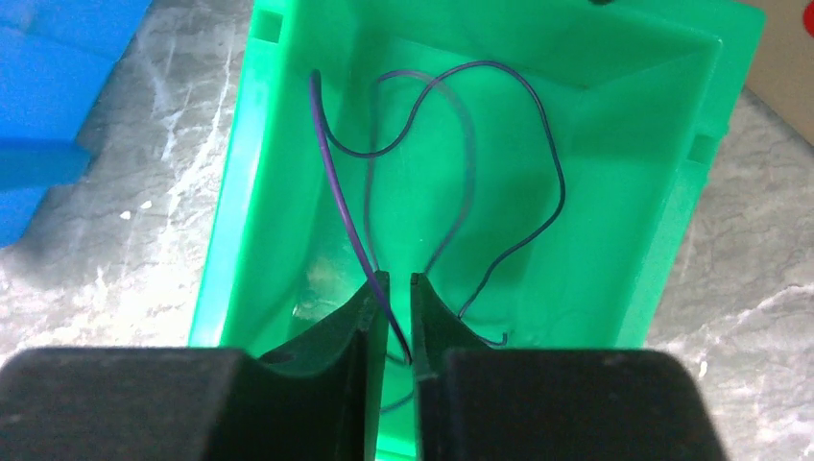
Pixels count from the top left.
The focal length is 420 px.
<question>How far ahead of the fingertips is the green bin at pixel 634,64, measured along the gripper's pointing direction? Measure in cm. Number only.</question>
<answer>3.9</answer>
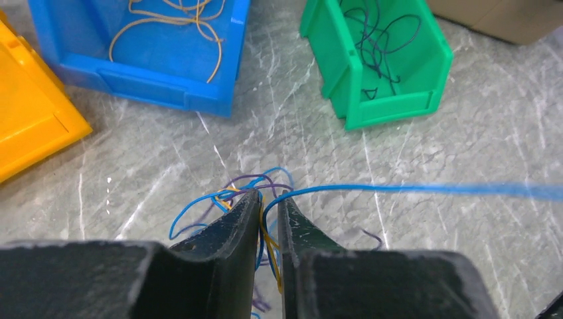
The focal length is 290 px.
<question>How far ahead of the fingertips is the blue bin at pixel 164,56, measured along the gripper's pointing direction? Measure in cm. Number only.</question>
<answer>20.0</answer>
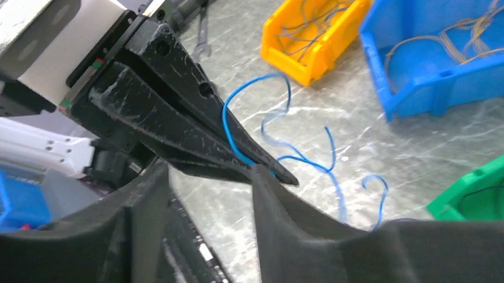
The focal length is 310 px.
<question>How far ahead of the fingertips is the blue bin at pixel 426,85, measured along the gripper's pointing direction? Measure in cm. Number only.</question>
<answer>18.1</answer>
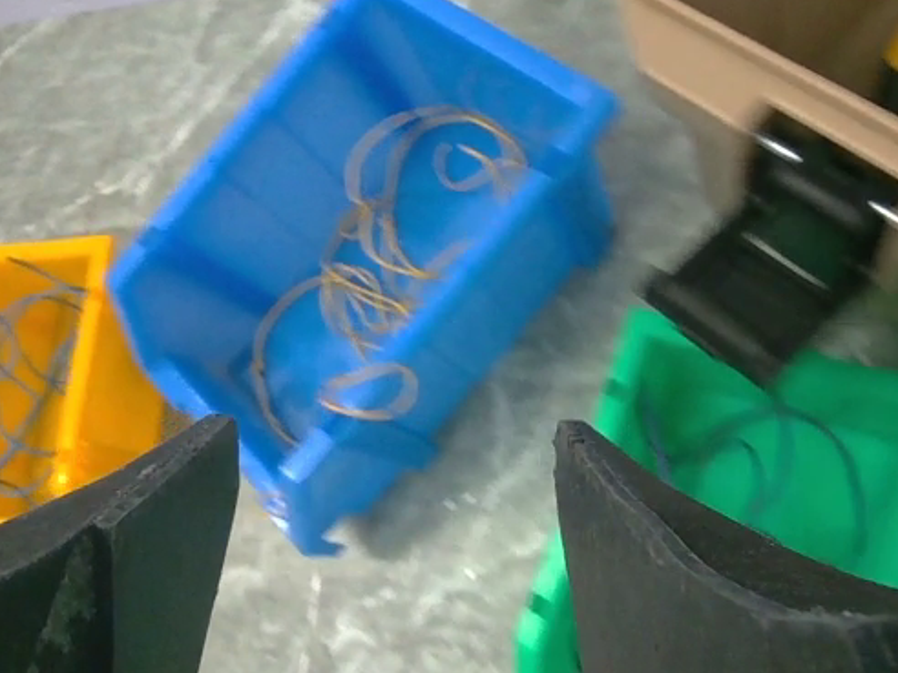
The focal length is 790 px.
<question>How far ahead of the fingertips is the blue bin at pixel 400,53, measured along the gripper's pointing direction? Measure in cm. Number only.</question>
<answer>29.4</answer>
